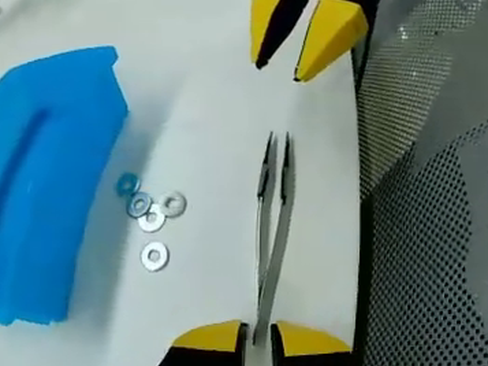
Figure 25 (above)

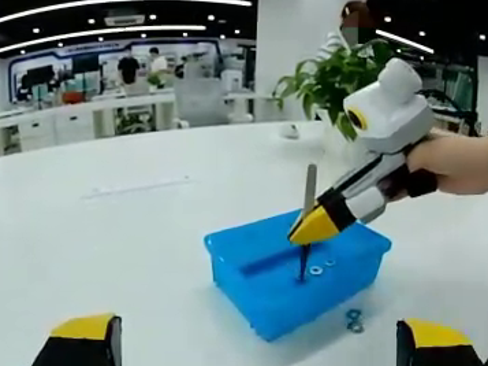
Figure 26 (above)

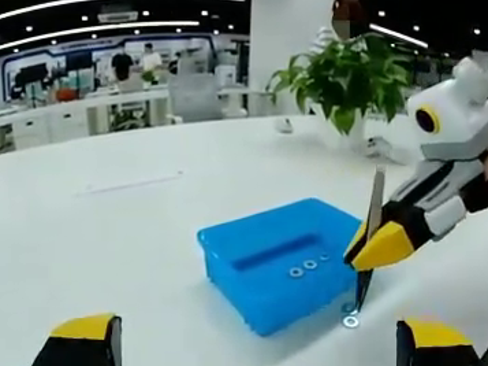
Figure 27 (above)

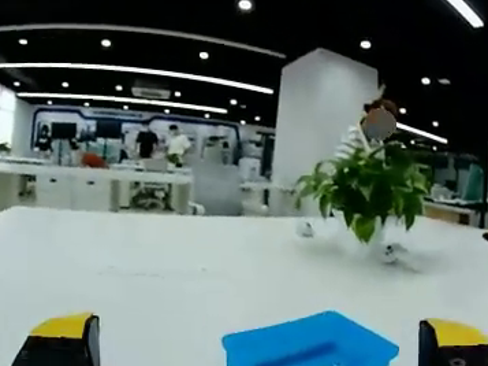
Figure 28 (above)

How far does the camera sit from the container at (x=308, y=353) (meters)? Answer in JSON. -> {"estimate_m": 0.319}
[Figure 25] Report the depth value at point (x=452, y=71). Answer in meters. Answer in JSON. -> {"estimate_m": 0.163}
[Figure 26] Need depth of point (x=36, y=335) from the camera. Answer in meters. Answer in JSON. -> {"estimate_m": 0.198}
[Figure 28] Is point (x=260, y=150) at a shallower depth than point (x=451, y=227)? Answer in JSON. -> {"estimate": false}
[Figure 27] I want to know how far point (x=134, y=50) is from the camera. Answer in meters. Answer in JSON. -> {"estimate_m": 4.544}
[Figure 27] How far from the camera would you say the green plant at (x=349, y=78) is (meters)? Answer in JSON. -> {"estimate_m": 0.620}
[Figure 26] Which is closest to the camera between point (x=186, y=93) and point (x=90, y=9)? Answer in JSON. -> {"estimate": "point (x=186, y=93)"}
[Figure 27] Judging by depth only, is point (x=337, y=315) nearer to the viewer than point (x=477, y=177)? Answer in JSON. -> {"estimate": false}
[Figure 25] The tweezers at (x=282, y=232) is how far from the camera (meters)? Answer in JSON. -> {"estimate_m": 0.148}
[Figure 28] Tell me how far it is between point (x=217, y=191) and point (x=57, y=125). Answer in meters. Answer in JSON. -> {"estimate_m": 3.887}
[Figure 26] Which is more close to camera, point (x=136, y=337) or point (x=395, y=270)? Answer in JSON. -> {"estimate": "point (x=136, y=337)"}
